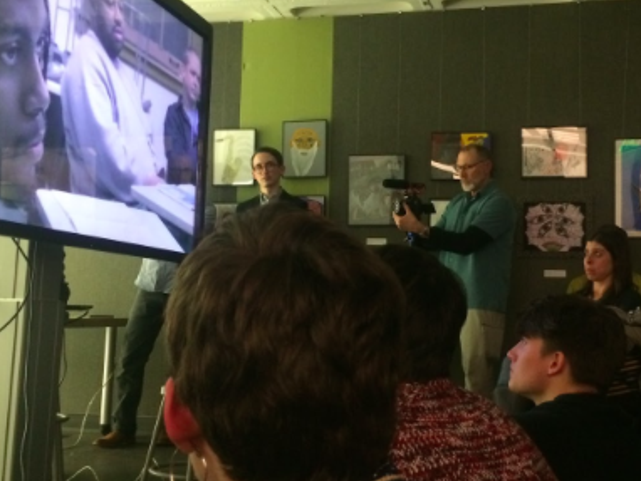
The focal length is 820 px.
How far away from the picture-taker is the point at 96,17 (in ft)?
8.25

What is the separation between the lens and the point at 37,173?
2.26 meters

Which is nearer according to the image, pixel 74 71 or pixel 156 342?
pixel 74 71

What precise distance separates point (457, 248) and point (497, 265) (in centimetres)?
30

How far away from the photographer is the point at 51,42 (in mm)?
2293

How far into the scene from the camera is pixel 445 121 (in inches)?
194

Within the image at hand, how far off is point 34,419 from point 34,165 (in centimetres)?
78

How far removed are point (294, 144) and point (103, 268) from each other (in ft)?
4.83

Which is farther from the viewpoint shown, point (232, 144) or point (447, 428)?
point (232, 144)

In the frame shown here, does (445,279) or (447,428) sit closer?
(447,428)

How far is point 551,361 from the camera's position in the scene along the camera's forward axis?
1750mm

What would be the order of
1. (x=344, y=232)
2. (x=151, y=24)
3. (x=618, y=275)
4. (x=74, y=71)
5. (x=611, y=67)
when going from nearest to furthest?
(x=344, y=232) → (x=74, y=71) → (x=151, y=24) → (x=618, y=275) → (x=611, y=67)

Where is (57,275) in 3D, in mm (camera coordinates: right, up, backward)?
(-801, -107, -2599)

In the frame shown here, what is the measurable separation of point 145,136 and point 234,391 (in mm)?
2265

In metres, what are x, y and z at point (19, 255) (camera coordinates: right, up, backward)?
(-0.90, -0.04, -2.56)

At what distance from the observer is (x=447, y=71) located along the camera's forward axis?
4939mm

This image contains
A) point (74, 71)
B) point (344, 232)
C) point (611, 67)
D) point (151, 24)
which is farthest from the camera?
point (611, 67)

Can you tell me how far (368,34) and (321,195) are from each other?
1.05m

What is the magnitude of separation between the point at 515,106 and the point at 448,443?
4.05m

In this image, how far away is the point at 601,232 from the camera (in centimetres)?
375

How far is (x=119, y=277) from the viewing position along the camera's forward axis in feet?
17.6

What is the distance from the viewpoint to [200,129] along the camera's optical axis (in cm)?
328

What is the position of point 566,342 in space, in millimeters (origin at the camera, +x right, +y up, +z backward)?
(534, -223, -1745)
